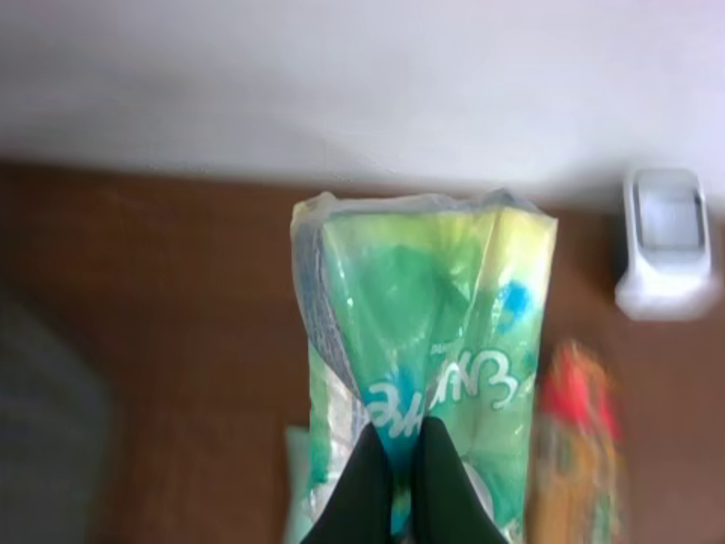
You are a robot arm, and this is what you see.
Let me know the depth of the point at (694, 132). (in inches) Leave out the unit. 18.1
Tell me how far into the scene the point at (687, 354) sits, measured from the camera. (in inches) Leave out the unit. 19.9
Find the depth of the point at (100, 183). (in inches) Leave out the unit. 24.4
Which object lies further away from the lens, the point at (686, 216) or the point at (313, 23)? point at (686, 216)
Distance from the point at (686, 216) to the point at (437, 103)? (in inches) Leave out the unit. 11.5
